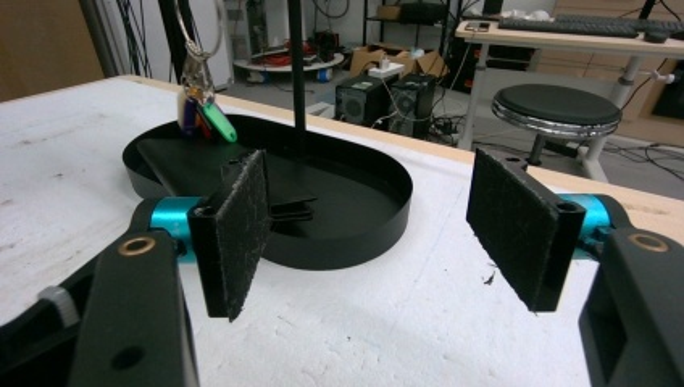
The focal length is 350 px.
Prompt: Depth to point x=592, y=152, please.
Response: Approx. 160.4 centimetres

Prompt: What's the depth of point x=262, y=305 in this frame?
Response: Approx. 22.6 centimetres

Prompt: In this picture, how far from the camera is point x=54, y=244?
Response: Approx. 27.1 centimetres

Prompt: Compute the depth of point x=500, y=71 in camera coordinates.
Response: Approx. 163.9 centimetres

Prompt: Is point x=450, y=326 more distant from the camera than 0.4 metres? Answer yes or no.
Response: No

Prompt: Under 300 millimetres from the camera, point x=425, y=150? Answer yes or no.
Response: No

